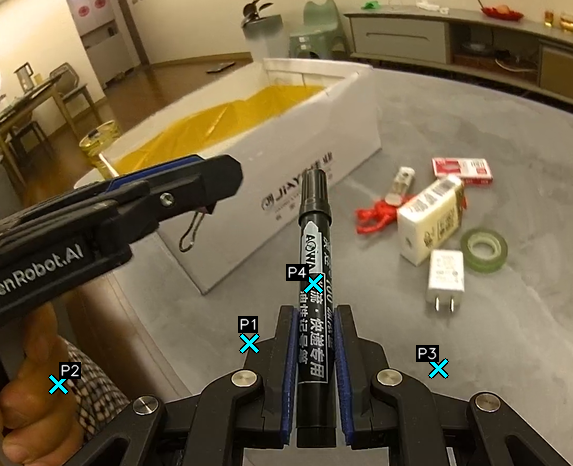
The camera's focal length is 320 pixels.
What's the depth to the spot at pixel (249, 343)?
Around 26 cm.
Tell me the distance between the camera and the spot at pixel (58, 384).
Around 11 cm.
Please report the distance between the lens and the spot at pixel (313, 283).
Around 12 cm.
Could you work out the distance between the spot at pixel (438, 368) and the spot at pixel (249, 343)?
Around 16 cm.
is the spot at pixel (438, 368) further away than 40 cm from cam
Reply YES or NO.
NO.
